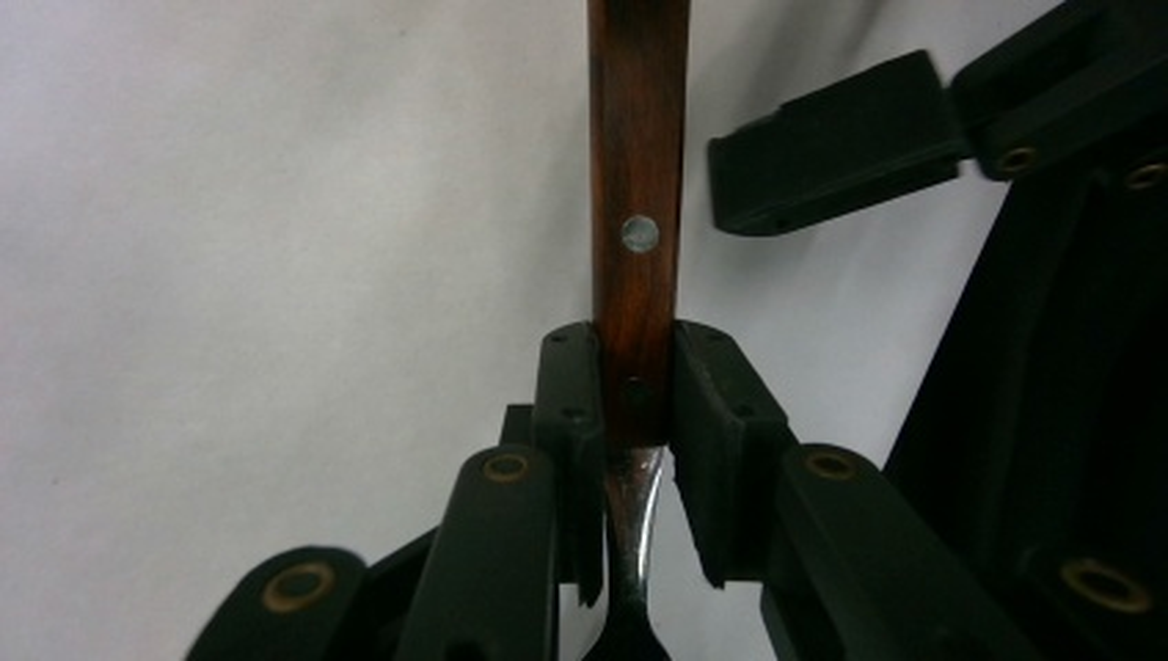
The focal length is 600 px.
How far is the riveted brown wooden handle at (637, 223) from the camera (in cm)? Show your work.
Physical span ≈ 1.1 cm
Edges: (593, 223), (676, 223)
Apparent span = 676 − 593 = 83 px
Depth = focal length × physical span / apparent span = 600 × 1.1 / 83 = 8.0 cm
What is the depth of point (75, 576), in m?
0.110
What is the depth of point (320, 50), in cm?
12.0
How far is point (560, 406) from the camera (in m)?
0.074
